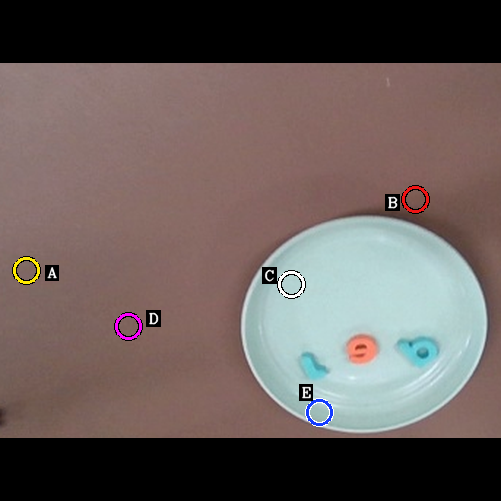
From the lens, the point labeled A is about 50.2 centimeters away.
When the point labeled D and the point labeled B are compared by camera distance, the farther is the point labeled D.
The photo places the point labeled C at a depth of 46.1 centimeters.
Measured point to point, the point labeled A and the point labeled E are 27.5 centimeters apart.
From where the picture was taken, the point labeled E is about 48.8 centimeters away.
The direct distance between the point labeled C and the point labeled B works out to 12.0 centimeters.
